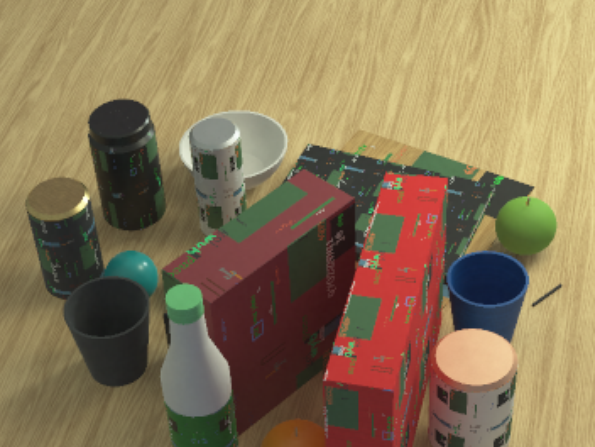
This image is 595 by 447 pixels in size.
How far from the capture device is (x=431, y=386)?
47.73 inches

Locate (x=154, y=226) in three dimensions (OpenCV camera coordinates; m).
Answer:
(-0.159, 0.002, 1.508)

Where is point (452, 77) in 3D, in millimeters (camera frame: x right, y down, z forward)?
(185, -175, 1681)

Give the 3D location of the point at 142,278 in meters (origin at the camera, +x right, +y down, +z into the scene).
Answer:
(-0.158, 0.056, 1.384)

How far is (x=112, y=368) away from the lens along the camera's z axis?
130.8cm

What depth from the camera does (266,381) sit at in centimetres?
126.9

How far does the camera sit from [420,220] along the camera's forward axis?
47.56 inches

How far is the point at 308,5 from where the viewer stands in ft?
5.95

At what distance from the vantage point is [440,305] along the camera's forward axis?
4.396 feet

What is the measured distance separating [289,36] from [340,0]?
99 mm

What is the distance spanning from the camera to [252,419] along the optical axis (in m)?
1.28

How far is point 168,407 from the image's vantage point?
1163 mm

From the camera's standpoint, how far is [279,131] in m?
1.56
